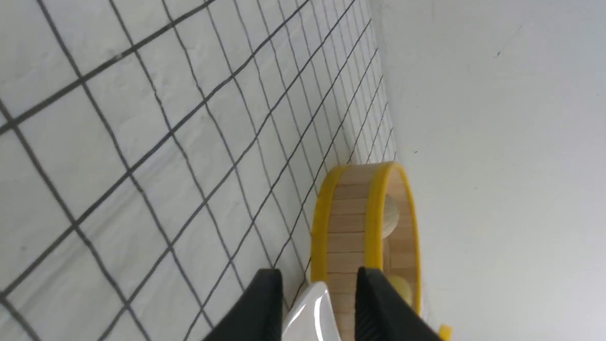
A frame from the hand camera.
From where the camera sits, does the steamer @ 349,220 lie nearer than point 205,158? (yes/no)
no

Find the depth of point 250,203.
34.5 centimetres

How far from the camera would you say point 445,123 is?
79.4 centimetres

How much distance separates the camera from point 116,89?
22.8 centimetres

Depth comparison between point 512,302 and point 522,178: which is farther?
point 512,302

i need the depth for point 561,257
84.8 centimetres

